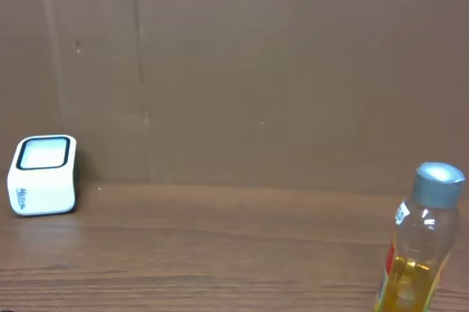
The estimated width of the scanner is 3.6 inches.
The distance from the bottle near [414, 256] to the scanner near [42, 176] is 18.4 inches.
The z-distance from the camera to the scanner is 20.1 inches.
